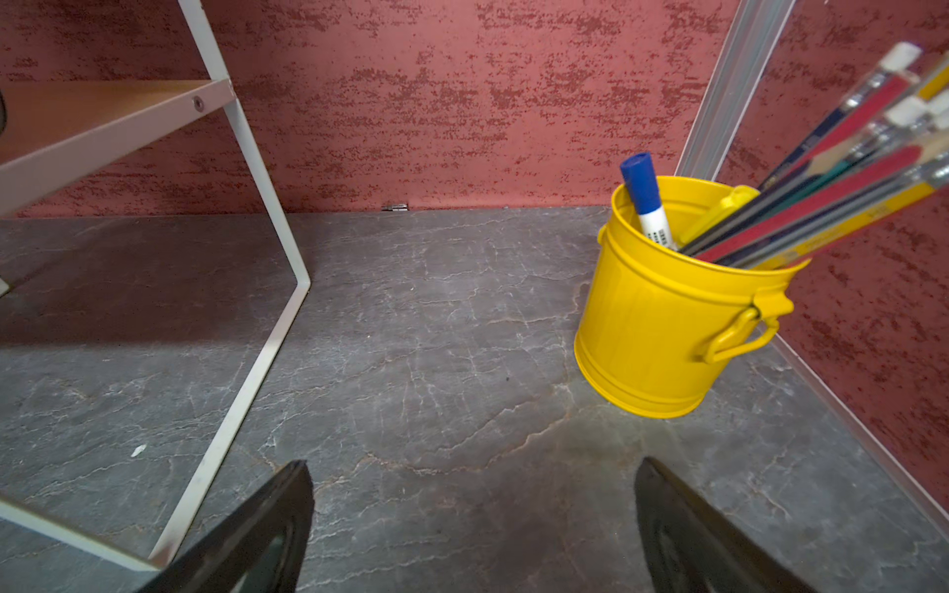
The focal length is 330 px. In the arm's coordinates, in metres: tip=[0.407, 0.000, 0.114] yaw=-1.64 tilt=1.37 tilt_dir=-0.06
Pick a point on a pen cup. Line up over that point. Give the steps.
Pen cup: at (673, 312)
Where the gripper would land: (475, 586)
Error right in the image ≈ 0.103 m
Error up in the image ≈ 0.085 m
Image right, in the arm's axes = (cos(yaw), sin(yaw)) = (cos(-1.64), sin(-1.64)) = (-0.069, -0.998)
Image up, in the arm's axes = (-sin(yaw), cos(yaw)) = (0.998, -0.069)
Move = error right × image right + error up × image up = 0.103 × (-0.069, -0.998) + 0.085 × (0.998, -0.069) = (0.078, -0.109) m
New position = tip + move = (0.407, 0.000) + (0.078, -0.109) = (0.485, -0.109) m
Distance to move = √(0.078² + (-0.109)²) = 0.134 m
Lined up already (within 0.02 m)? 0.134 ≥ 0.02, so no
